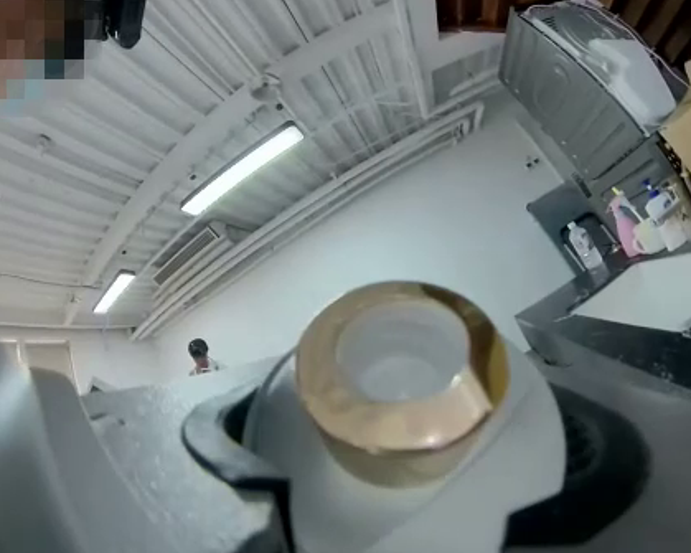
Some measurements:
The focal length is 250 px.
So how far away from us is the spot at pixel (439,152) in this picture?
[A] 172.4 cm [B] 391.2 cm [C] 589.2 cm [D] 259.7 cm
[D]
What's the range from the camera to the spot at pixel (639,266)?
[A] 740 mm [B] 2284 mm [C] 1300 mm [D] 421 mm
[D]
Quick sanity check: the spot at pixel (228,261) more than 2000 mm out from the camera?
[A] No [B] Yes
[B]
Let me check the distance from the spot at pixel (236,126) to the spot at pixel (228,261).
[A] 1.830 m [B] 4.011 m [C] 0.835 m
[A]
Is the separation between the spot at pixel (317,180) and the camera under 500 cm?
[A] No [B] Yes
[B]
